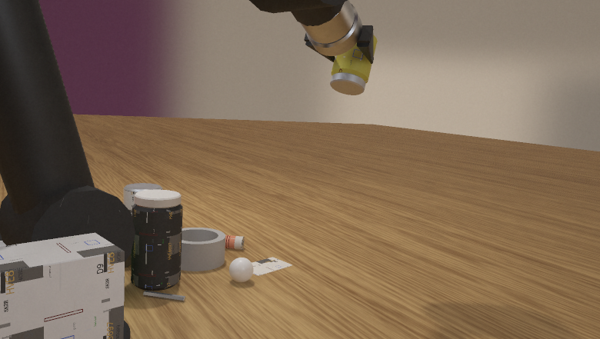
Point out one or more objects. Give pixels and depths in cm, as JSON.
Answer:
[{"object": "jar", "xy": [157, 240], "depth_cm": 70.1}, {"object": "ball", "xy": [241, 270], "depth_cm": 75.5}, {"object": "card", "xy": [268, 266], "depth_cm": 85.3}]

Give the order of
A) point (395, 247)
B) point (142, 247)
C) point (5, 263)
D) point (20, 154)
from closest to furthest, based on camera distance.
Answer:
point (5, 263), point (20, 154), point (142, 247), point (395, 247)

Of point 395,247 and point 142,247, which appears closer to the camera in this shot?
point 142,247

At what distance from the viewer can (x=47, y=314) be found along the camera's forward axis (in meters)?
0.347

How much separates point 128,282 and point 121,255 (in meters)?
0.397

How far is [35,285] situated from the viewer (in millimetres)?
337

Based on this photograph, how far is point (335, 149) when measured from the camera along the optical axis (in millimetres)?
2972

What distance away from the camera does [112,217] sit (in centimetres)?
47.0

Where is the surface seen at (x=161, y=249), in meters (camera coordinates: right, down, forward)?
(-0.207, 0.119, 0.705)

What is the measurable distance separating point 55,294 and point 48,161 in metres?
0.142

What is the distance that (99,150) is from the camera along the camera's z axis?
7.271ft

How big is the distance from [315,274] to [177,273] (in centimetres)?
23.9

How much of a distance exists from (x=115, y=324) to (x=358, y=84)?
1.670ft

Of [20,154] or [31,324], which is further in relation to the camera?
[20,154]

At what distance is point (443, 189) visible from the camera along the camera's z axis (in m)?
1.787

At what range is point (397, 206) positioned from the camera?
1435 millimetres

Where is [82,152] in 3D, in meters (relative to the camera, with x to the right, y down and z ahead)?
(-0.217, -0.017, 0.470)

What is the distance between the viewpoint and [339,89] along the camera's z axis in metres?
0.784
